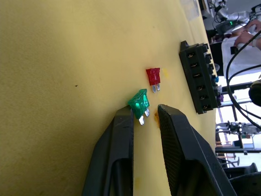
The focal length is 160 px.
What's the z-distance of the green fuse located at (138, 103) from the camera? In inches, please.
Around 3.9 inches
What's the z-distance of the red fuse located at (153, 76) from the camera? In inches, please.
Around 5.2 inches
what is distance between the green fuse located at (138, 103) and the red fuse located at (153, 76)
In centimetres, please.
Around 4.2 centimetres
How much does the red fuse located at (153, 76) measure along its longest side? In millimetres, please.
Around 20 millimetres
